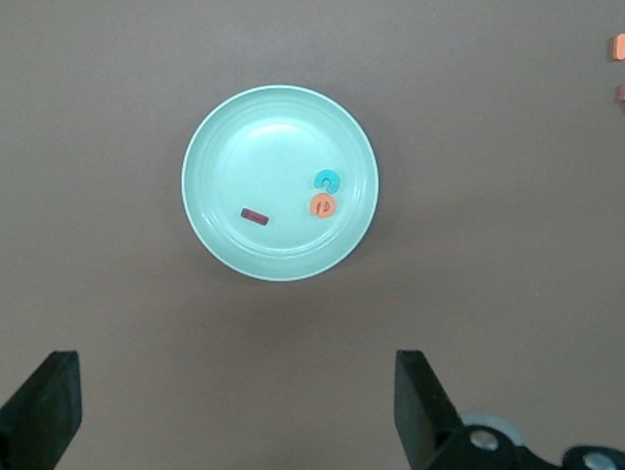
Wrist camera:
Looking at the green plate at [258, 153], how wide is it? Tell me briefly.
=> 19.7 cm
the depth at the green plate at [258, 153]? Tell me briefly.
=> About 55.5 cm.
